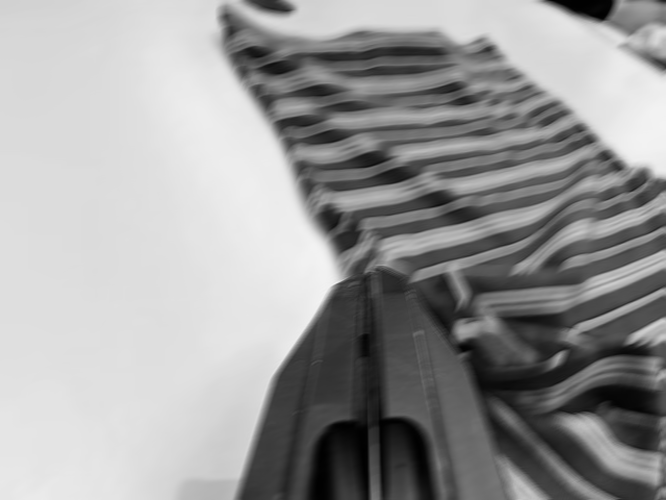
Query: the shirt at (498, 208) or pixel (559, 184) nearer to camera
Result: The shirt at (498, 208).
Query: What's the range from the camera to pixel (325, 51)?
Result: 28.9 cm.
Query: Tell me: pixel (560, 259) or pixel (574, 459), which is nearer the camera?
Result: Pixel (574, 459).
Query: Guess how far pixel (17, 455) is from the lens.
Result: 10.1 cm.
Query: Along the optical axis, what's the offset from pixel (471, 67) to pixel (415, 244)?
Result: -17.3 cm.
